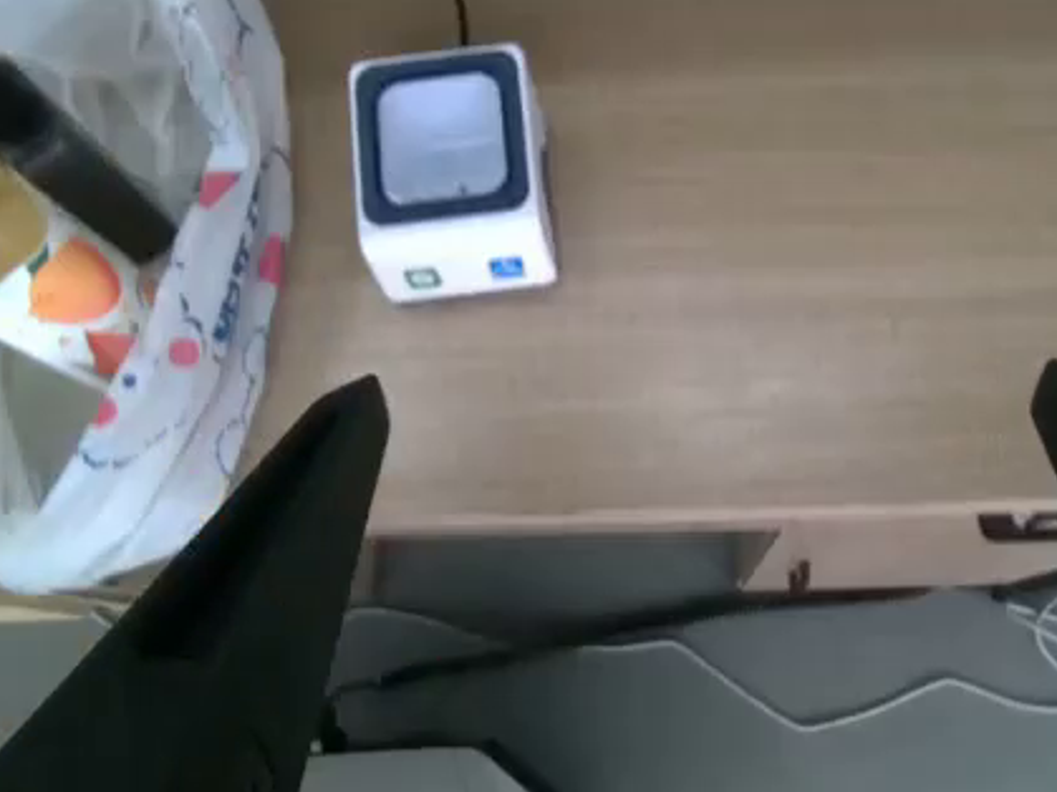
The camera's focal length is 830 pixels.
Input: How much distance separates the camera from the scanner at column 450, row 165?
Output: 41.0 cm
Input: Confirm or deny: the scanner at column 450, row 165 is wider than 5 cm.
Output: yes
